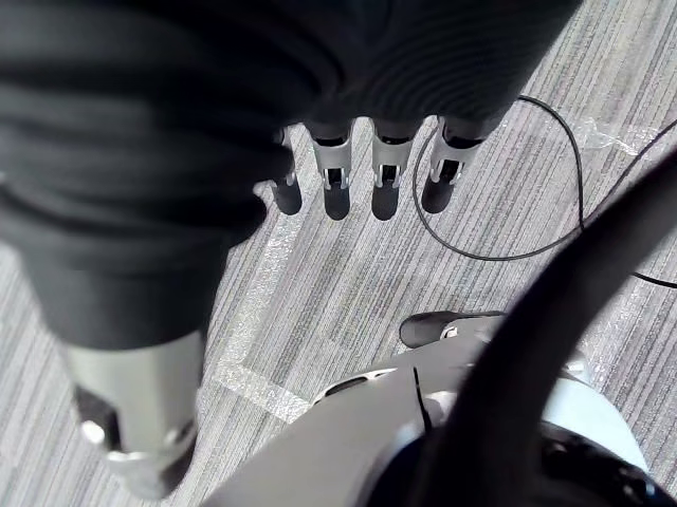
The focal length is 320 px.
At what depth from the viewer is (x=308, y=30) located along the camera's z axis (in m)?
0.053

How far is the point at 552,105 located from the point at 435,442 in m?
0.673

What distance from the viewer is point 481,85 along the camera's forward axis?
0.242 feet

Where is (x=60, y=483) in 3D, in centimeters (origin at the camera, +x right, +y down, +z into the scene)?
(-63.2, 51.1, 73.5)

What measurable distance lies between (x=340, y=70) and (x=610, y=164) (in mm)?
668

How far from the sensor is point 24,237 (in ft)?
0.160

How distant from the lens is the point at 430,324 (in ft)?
1.643

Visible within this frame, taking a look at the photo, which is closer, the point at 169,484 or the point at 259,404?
the point at 169,484

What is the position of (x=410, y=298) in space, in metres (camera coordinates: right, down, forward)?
(0.148, 0.060, 0.588)

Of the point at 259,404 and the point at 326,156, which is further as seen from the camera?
the point at 259,404

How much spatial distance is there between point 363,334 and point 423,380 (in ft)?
1.516

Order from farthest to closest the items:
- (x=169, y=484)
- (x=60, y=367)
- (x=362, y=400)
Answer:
(x=60, y=367)
(x=362, y=400)
(x=169, y=484)

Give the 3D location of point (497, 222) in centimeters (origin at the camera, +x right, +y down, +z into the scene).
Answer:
(29.4, -7.7, 56.3)

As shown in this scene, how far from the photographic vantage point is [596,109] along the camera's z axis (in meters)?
0.539

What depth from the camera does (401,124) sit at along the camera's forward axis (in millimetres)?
107

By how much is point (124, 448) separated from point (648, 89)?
2.641ft

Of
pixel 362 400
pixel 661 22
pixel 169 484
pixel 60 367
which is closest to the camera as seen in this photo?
pixel 169 484

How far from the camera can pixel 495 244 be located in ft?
1.840

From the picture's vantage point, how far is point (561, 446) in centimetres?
9.6

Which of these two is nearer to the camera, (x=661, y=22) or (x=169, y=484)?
(x=169, y=484)

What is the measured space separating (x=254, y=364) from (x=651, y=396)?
693mm

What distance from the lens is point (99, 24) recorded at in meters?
0.040

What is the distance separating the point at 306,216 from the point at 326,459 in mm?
591
